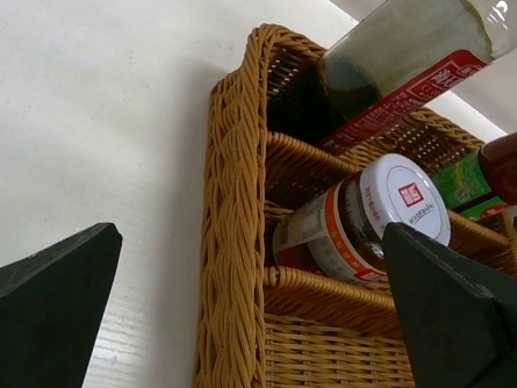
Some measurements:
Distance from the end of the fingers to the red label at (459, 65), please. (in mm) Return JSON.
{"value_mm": 158}

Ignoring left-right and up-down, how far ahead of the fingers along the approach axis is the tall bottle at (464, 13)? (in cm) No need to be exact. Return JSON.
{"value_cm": 13}

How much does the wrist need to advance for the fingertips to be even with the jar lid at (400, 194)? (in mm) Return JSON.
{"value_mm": 66}

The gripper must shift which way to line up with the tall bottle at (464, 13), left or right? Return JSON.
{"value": "right"}

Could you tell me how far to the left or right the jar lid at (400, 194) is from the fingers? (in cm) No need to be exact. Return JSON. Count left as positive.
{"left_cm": -8}

